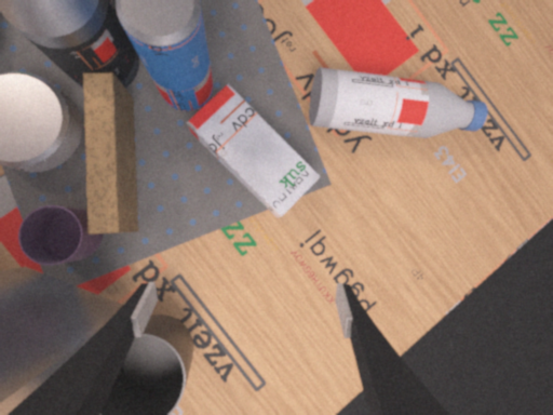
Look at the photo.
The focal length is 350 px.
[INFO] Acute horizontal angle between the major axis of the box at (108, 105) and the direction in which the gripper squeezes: 86°
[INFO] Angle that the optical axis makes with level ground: 82°
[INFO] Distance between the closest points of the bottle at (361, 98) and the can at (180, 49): 4.0 inches
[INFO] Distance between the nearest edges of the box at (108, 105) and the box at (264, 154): 2.1 inches
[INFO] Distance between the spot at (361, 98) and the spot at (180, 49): 6.5 inches
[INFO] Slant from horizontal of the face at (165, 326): 88°
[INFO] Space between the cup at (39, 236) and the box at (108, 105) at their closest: 0.4 inches
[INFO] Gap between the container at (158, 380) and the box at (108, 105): 3.1 inches
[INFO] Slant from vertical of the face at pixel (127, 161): 0°
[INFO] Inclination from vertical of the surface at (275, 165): 90°
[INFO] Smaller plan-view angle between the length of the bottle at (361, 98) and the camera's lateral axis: 4°
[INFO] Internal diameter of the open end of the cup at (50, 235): 1.9 inches
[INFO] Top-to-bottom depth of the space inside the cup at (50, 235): 1.6 inches
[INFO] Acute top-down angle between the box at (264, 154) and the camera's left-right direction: 44°
